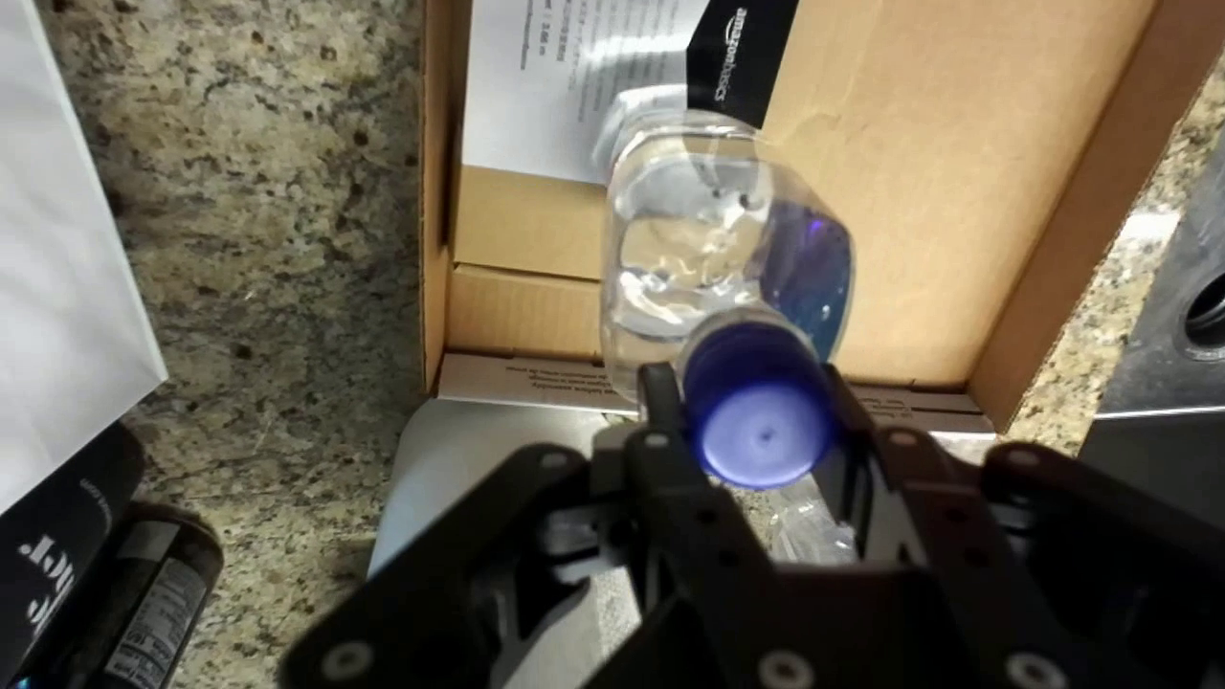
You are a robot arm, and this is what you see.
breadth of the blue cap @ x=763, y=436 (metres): 0.028
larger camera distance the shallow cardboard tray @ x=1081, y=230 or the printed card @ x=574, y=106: shallow cardboard tray
